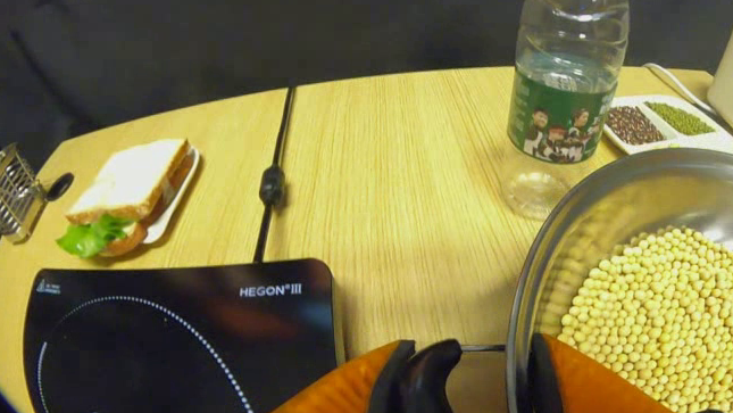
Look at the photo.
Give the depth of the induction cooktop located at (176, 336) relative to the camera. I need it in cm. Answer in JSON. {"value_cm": 16.7}
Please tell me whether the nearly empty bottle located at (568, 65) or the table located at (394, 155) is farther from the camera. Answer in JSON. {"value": "table"}
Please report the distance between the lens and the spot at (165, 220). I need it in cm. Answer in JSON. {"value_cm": 28.3}
